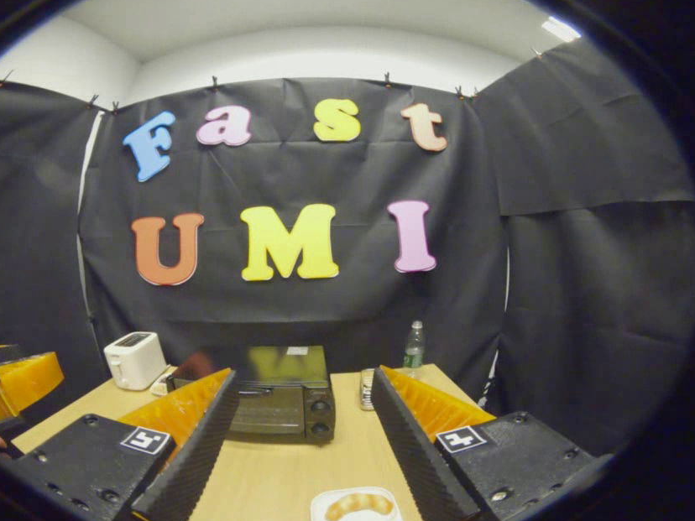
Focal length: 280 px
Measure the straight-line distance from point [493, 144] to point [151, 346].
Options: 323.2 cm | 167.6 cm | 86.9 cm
167.6 cm

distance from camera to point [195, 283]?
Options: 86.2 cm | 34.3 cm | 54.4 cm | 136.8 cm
86.2 cm

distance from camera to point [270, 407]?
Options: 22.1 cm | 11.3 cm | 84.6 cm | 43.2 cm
43.2 cm

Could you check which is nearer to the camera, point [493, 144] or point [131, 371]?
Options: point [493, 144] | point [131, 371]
point [131, 371]

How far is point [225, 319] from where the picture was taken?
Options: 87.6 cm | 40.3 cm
87.6 cm

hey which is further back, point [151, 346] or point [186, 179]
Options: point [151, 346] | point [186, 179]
point [186, 179]

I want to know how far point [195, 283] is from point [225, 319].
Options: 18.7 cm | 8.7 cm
18.7 cm

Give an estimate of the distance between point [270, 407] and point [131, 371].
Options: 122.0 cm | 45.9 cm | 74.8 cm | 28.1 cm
45.9 cm

